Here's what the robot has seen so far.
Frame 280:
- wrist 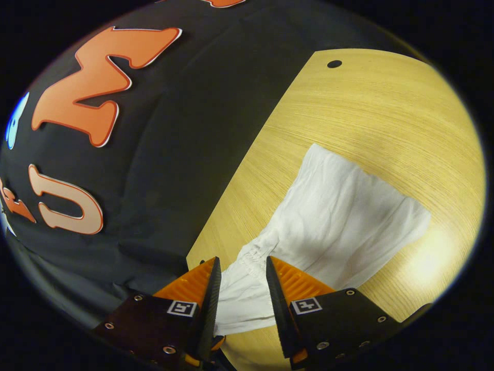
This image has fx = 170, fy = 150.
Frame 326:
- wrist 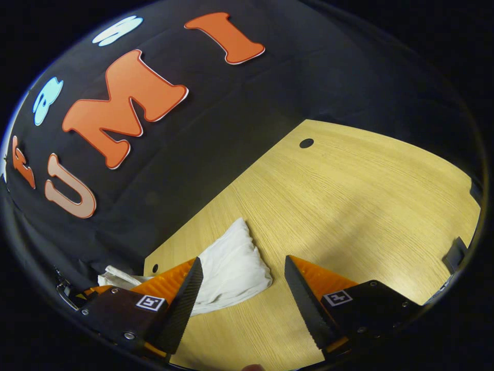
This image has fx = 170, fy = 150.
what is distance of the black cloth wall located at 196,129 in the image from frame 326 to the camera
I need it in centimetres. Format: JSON {"result_cm": 46.4}
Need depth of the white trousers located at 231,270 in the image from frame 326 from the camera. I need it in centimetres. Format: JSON {"result_cm": 30.4}
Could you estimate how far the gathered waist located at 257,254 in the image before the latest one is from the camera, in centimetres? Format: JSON {"result_cm": 29.1}
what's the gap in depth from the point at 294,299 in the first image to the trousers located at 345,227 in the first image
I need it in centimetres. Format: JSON {"result_cm": 10.4}
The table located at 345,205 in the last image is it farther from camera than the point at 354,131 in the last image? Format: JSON {"result": false}
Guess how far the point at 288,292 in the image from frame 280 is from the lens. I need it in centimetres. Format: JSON {"result_cm": 8.4}
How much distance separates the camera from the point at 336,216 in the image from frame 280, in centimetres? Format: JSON {"result_cm": 19.6}
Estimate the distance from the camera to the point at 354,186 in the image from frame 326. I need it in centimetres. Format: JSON {"result_cm": 30.6}
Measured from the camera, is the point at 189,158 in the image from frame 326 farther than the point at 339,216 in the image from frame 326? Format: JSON {"result": true}
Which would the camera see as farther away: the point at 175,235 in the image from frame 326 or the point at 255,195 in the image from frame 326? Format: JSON {"result": "point at 175,235 in the image from frame 326"}
